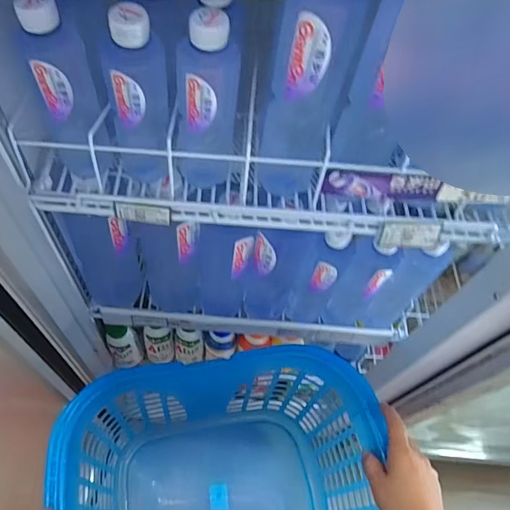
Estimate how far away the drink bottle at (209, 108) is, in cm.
42.1
